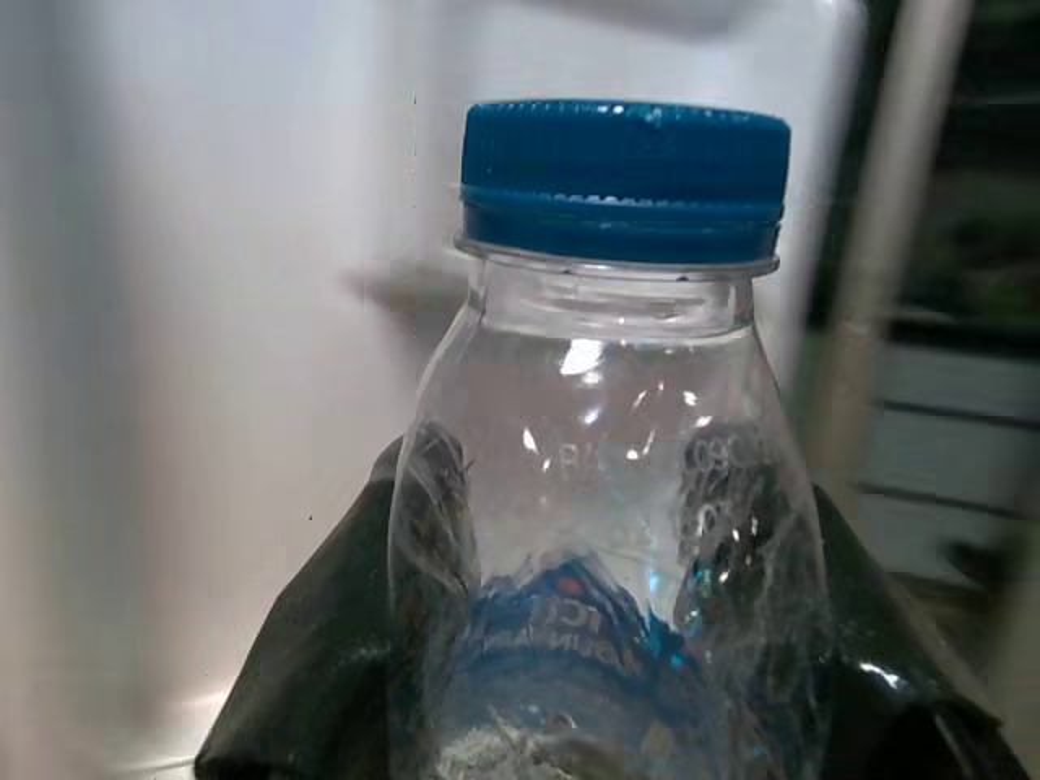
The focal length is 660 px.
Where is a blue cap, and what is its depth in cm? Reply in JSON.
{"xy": [624, 156], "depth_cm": 5.7}
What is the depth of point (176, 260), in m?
0.211
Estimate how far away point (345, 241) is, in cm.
23.5
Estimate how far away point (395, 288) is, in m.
0.247
